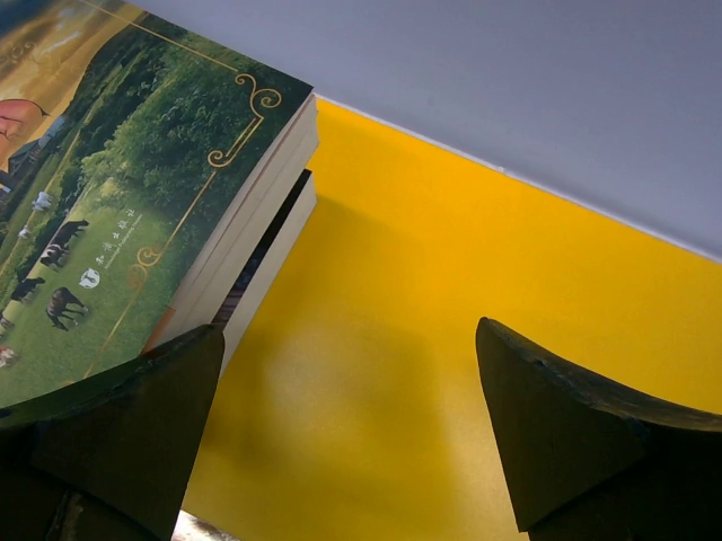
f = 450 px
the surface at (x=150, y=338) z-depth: 11.0 cm
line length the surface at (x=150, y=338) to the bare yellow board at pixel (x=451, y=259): 13.5 cm
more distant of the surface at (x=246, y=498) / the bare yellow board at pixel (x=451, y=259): the bare yellow board at pixel (x=451, y=259)
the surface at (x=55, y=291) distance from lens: 11.2 cm
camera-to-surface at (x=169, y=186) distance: 12.1 cm
